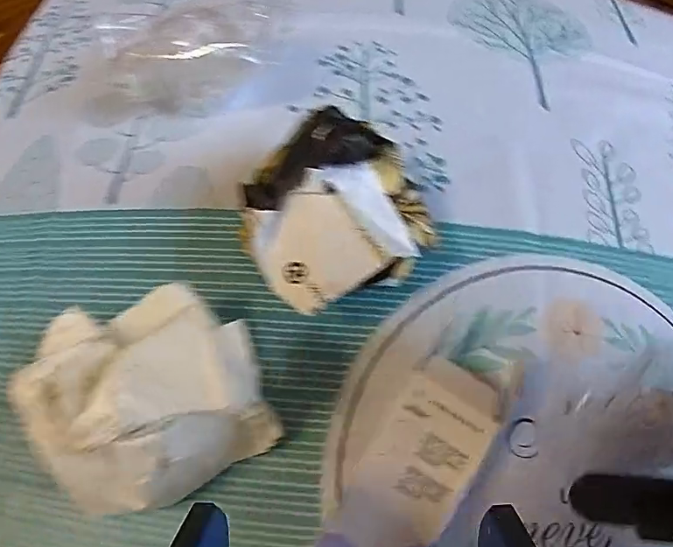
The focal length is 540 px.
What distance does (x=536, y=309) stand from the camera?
228mm

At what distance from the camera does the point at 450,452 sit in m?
0.17

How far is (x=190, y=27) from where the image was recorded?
0.25 metres

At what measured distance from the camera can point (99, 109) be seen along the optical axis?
0.946 feet

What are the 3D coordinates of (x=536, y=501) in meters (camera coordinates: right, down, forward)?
(0.080, 0.088, 0.189)

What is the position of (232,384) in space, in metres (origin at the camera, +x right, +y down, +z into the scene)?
(-0.031, 0.033, 0.157)

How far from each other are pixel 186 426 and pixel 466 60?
0.26 m

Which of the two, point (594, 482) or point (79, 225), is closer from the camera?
point (594, 482)

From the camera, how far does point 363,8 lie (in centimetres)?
32.6

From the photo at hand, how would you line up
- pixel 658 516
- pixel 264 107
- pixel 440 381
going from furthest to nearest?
pixel 264 107
pixel 440 381
pixel 658 516

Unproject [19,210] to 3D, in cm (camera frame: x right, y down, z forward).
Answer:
(-17.2, -4.2, 25.8)

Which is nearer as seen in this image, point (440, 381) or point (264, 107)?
point (440, 381)

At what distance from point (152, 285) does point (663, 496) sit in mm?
215

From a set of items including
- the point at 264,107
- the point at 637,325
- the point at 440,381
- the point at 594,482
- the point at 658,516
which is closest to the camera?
the point at 658,516

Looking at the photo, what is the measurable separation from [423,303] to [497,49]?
0.19 meters

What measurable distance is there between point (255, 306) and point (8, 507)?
0.473 ft

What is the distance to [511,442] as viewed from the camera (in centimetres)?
20.1

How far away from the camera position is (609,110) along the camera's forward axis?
290 mm

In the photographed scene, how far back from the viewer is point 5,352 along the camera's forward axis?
22.1 centimetres

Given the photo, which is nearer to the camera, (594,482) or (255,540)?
(594,482)

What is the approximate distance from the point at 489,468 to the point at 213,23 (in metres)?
0.25

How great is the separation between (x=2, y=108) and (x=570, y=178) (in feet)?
1.14

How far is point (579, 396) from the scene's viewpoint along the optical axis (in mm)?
209
